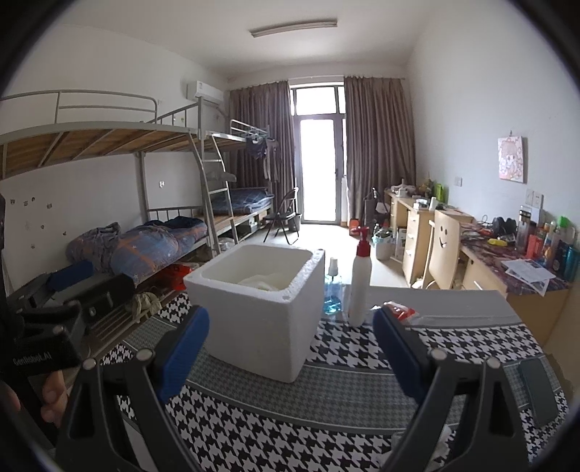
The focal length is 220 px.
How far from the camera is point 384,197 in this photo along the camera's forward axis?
333.6 centimetres

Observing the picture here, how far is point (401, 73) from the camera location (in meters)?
2.634

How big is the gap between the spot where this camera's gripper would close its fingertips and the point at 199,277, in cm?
21.6

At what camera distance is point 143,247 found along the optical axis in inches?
47.12

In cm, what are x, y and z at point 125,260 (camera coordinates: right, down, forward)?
(-101.7, 8.0, 109.1)

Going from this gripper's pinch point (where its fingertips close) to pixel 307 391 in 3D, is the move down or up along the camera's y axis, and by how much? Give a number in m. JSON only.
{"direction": "down", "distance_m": 0.178}

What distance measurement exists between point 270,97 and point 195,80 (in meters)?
1.412

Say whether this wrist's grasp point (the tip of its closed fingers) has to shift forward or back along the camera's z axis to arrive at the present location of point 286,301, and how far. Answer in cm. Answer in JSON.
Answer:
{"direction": "forward", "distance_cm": 11.2}

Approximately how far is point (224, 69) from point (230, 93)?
56.6 centimetres

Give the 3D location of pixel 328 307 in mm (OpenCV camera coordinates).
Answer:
(83, 131, 468)

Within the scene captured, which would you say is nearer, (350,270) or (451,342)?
(451,342)

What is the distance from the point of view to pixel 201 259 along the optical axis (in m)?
2.453

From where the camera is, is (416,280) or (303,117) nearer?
(416,280)

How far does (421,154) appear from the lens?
276.0cm

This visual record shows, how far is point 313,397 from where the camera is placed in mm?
271

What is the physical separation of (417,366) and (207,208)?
1955 mm

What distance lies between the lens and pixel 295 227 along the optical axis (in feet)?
11.657

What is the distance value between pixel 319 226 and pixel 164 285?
2.848 meters

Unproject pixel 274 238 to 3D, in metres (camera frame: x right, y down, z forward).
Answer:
(-0.239, -0.139, 3.363)

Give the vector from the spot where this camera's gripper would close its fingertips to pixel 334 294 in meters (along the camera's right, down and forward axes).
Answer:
(0.090, 0.062, 0.326)

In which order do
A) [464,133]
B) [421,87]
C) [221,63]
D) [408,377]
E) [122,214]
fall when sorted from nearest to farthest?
[408,377] < [464,133] < [122,214] < [421,87] < [221,63]

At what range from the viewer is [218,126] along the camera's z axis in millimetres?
3574

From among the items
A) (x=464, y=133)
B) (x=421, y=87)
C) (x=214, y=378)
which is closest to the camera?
(x=214, y=378)

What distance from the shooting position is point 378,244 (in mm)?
2497

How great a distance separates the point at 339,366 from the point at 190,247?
174.8 cm

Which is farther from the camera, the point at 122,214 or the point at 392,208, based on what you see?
the point at 392,208

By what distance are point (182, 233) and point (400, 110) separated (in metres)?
3.724
